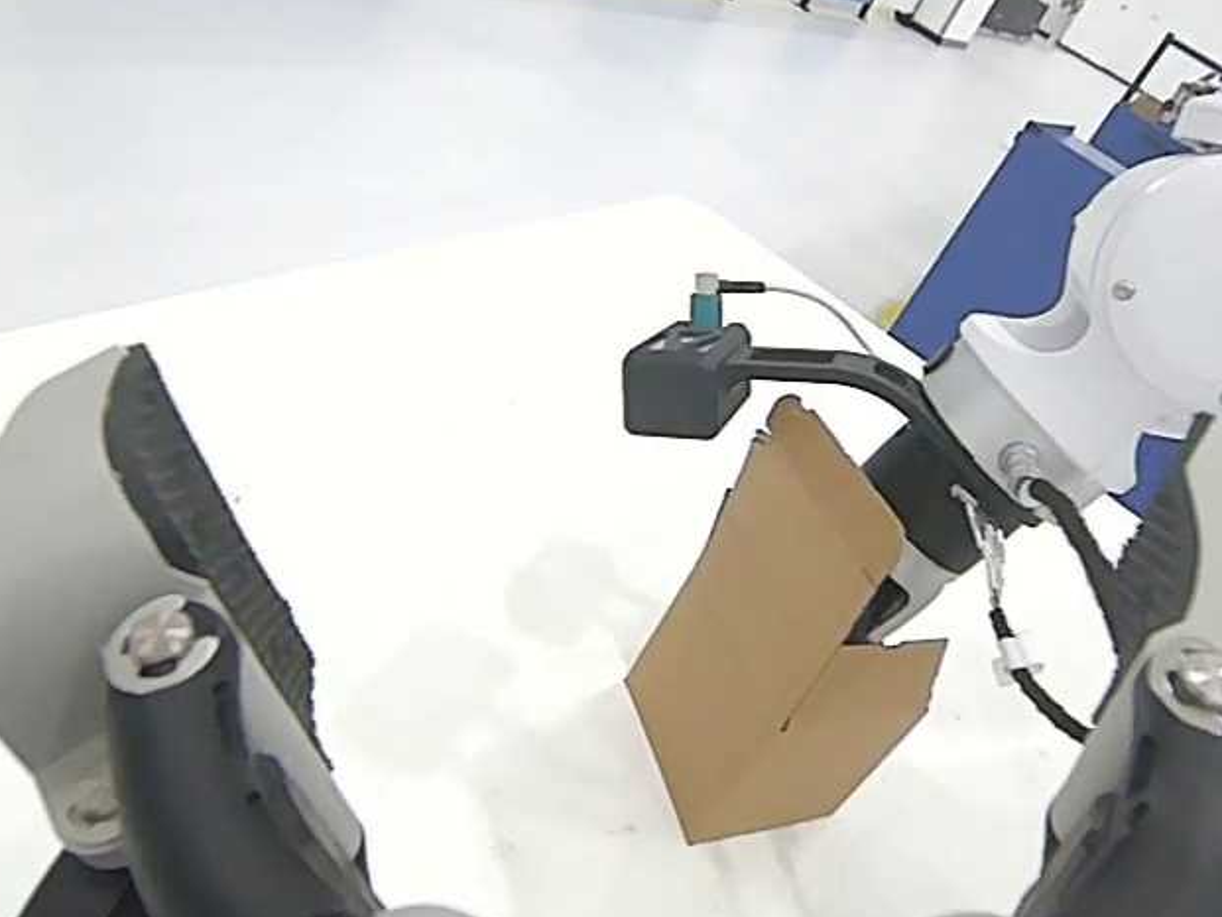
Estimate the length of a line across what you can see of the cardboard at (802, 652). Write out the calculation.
Actual size ≈ 10.6 cm
Opposite edges: (683, 588), (920, 716)
Apparent size = √((920 - 683)² + (716 - 588)²) = 269 px
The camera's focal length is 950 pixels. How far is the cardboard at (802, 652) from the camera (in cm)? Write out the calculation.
Depth = focal length · actual size / apparent size = 950 · 10.6 / 269 = 37.4 cm
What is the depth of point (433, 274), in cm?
62.2
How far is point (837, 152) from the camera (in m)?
3.991
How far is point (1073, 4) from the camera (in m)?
6.700
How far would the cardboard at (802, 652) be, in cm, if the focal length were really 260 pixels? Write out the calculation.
Depth = focal length · actual size / apparent size = 260 · 10.6 / 269 = 10.2 cm
